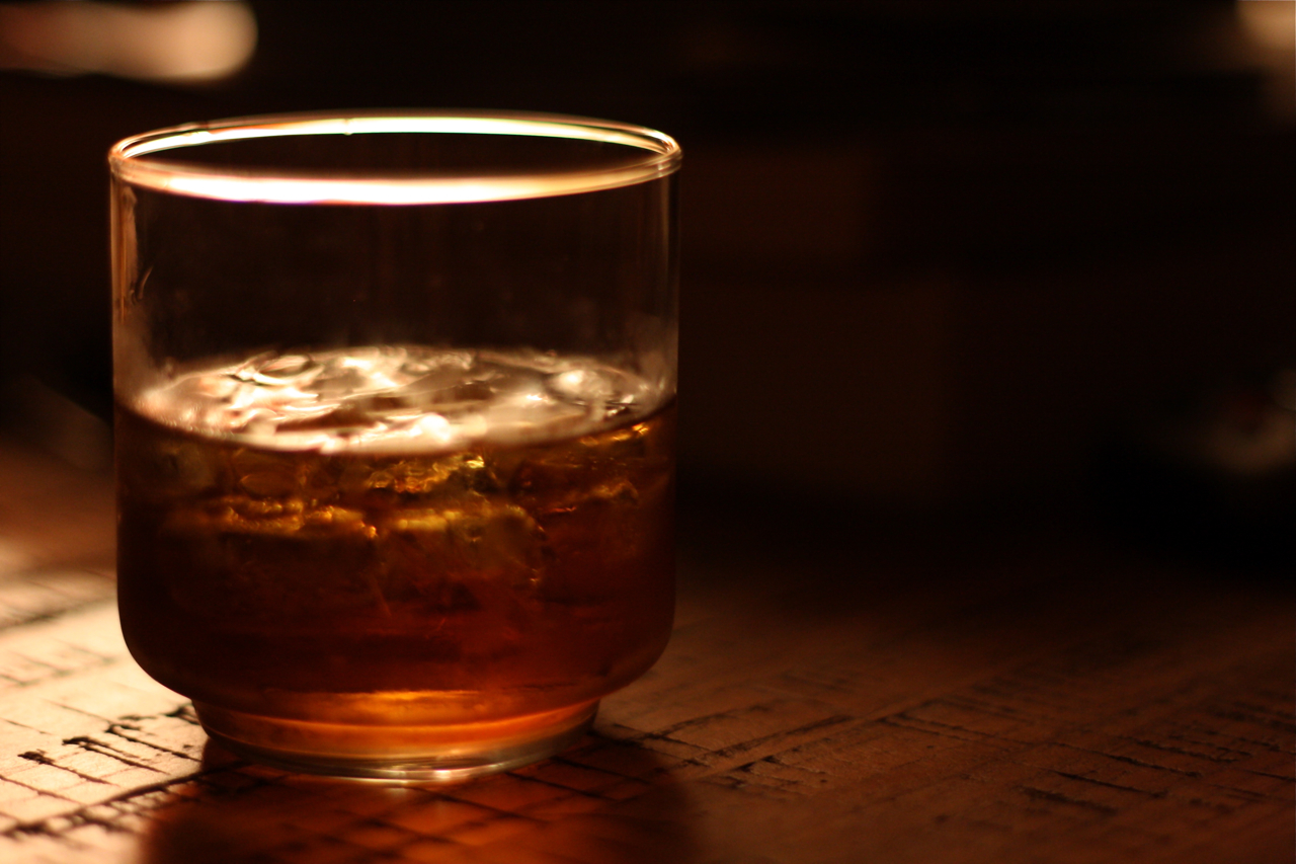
Hey, how wide's the clear glass tumbler located at (394, 428)?
Answer:
Approximately 8.0 cm.
Estimate the camera's range to the clear glass tumbler located at (394, 428).
Answer:
Approximately 34.7 cm.
